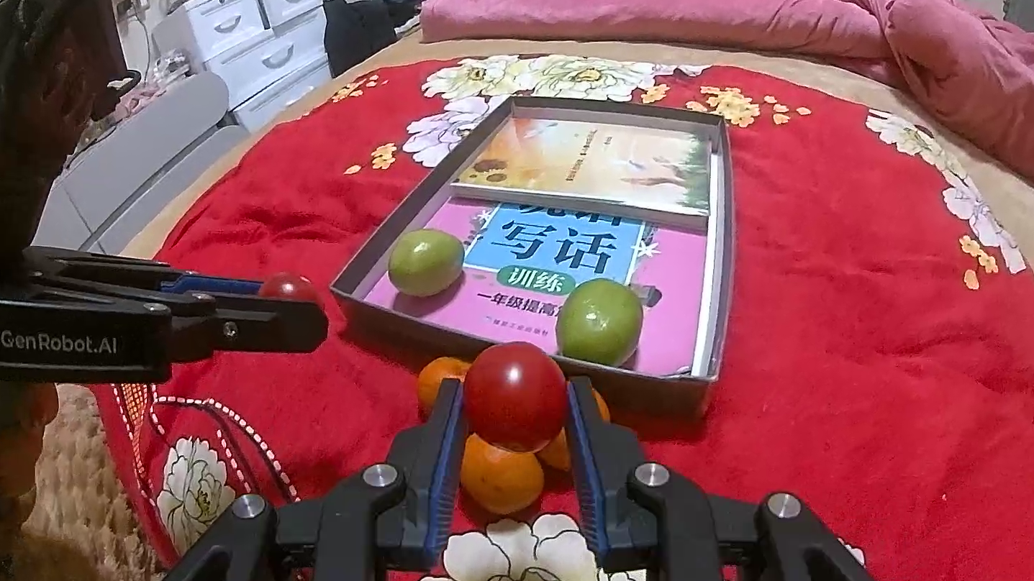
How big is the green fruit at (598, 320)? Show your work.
Real span ≈ 4.1 cm
Opposite edges: (560, 312), (640, 329)
Apparent span = √((640 − 560)² + (329 − 312)²) = 82 px
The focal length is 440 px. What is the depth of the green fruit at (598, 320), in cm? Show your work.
Distance from the camera = focal length × real span ÷ apparent span = 440 × 4.1 ÷ 82 = 22.0 cm
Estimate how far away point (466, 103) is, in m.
0.501
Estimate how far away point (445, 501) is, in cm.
8.0
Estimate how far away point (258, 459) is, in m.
0.209
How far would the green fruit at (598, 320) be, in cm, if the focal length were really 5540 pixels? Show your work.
Distance from the camera = focal length × real span ÷ apparent span = 5540 × 4.1 ÷ 82 = 277.0 cm
